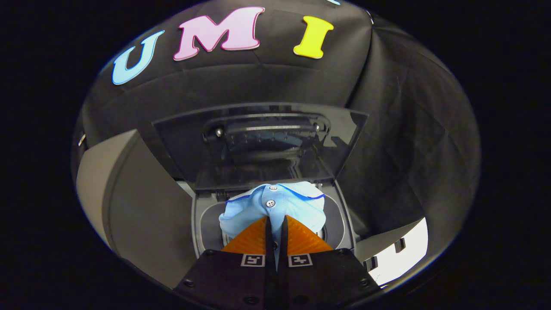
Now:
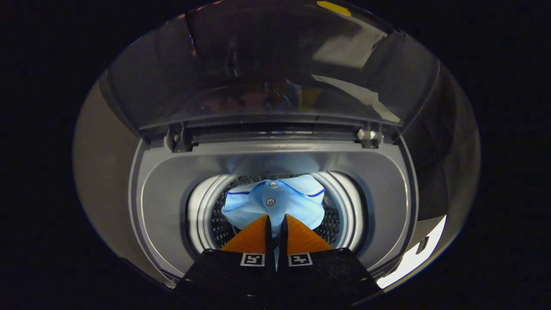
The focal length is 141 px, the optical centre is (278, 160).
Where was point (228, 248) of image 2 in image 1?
on the gripper
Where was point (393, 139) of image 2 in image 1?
[331, 183]
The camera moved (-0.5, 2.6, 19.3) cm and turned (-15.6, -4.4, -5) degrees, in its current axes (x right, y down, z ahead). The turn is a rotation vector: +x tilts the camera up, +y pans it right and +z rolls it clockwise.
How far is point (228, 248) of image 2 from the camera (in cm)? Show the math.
Match in image 1: it moves with the camera, so can't triangulate
Estimated depth ≈ 7.8 cm
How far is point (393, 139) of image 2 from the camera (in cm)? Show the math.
Match in image 1: (331, 183)
Lens distortion: too large to triangulate
Estimated depth ≈ 16.1 cm
